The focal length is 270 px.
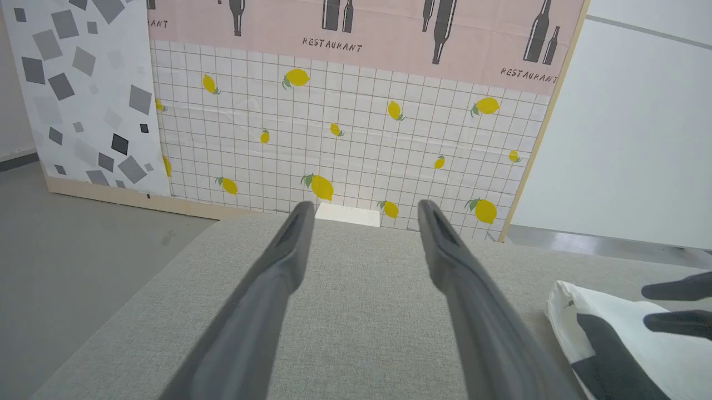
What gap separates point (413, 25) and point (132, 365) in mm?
913

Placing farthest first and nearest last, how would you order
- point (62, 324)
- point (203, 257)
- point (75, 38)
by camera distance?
point (75, 38)
point (62, 324)
point (203, 257)

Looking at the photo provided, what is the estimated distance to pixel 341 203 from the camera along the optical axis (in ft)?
3.34

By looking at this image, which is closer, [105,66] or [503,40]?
[503,40]

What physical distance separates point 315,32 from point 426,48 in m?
0.33

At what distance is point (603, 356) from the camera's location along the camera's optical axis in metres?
0.23

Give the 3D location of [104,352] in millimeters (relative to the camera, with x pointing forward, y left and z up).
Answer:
(230, 222, -146)

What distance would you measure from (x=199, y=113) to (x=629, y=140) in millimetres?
1609

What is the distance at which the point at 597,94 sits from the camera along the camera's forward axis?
97.4 cm

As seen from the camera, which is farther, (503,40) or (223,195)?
(223,195)

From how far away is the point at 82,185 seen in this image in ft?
3.52

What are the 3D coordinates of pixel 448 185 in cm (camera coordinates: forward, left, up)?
(95.9, -33.1, 1.5)

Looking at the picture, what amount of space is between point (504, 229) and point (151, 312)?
3.462 feet

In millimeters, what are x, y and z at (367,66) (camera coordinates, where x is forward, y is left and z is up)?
(832, -40, 374)

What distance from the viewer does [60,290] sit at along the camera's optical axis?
2.342 ft

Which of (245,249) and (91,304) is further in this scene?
(91,304)

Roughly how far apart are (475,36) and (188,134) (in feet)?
3.21

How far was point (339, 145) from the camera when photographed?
3.063ft

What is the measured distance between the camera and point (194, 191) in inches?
41.18

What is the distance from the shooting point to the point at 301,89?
34.25 inches

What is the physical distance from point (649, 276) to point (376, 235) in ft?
1.51

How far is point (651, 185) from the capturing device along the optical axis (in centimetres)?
108.6

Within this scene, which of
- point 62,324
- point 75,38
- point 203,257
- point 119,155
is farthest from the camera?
point 119,155
